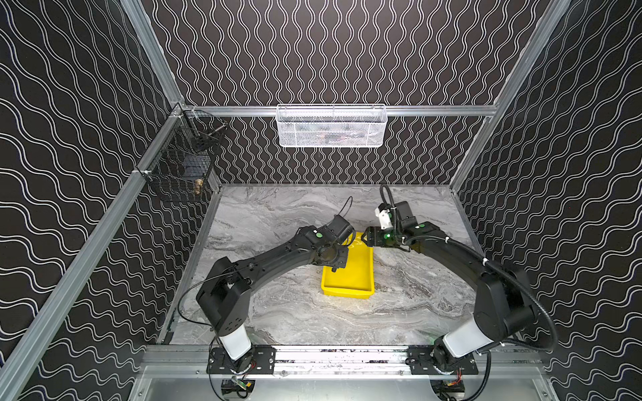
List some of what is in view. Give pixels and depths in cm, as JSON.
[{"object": "aluminium corner post", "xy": [492, 123], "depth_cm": 97.2}]
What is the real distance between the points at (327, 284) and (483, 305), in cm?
53.3
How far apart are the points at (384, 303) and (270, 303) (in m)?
0.400
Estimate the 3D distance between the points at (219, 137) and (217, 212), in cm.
37.4
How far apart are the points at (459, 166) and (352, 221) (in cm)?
57.9
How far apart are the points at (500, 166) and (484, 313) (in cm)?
70.3
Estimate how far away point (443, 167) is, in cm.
119.1
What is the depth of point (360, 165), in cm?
118.6
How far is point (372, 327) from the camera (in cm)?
82.6
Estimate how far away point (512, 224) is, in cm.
87.0
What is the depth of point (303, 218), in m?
1.096
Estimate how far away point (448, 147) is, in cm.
109.9
